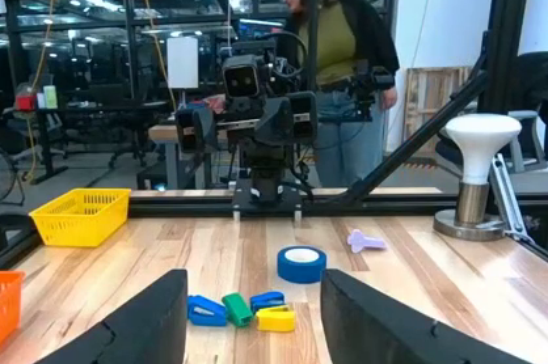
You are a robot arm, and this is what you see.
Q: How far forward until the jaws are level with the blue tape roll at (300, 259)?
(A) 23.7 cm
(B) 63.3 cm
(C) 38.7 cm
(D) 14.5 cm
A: (C) 38.7 cm
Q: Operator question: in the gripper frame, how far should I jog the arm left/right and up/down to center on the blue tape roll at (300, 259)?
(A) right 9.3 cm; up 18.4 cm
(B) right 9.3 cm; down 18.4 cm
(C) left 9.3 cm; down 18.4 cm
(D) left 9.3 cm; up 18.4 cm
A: (B) right 9.3 cm; down 18.4 cm
